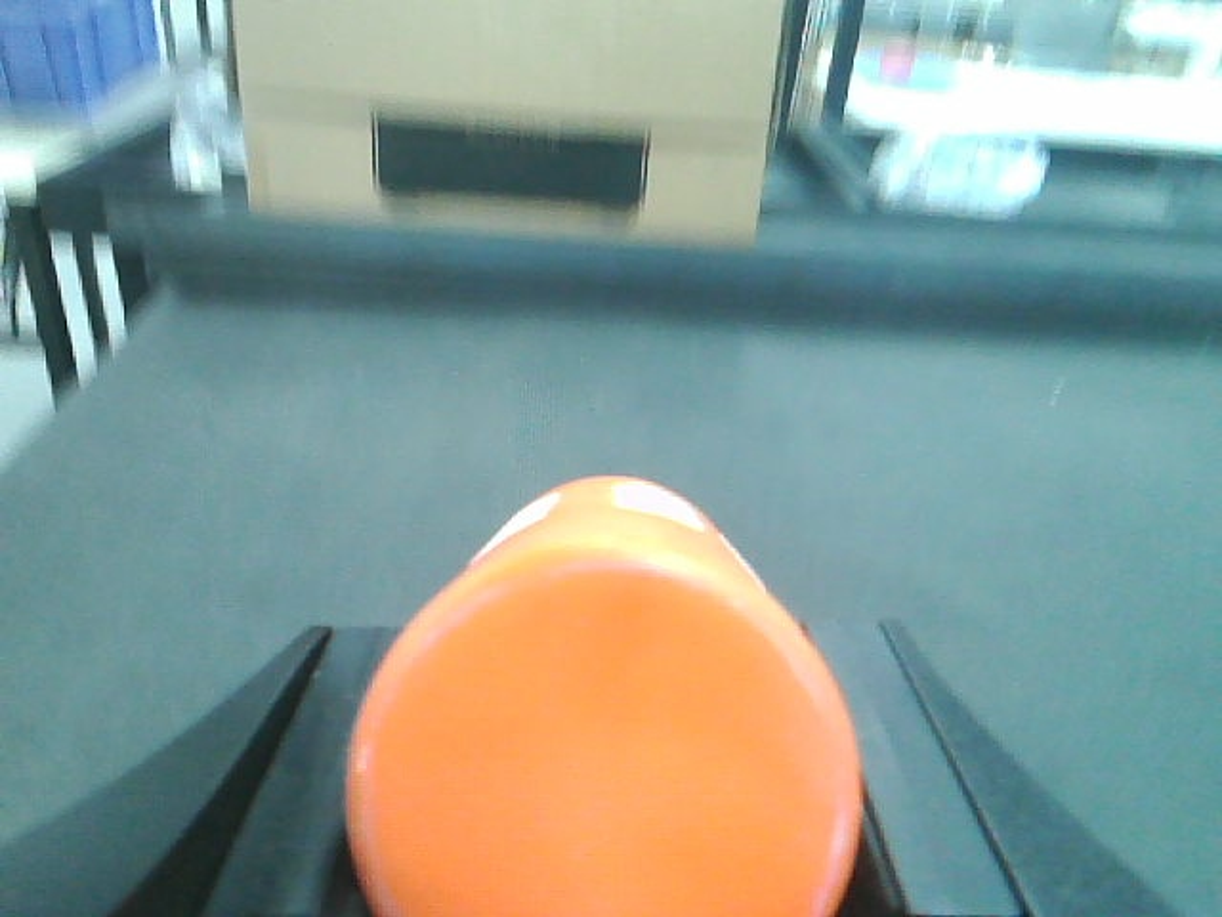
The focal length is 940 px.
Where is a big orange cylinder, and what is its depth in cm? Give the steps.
Pixel: (604, 730)
Edge pixels: (367, 697), (841, 697)
Size in the image = 841 − 367 = 474 px
Real size ≈ 4.1 cm
Depth = focal length × real size / size in the image = 940 × 4.1 / 474 = 8.1 cm
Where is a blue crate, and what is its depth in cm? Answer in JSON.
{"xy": [65, 48], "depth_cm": 120.7}
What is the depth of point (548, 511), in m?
0.105
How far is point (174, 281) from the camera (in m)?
0.846
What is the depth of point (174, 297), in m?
0.866
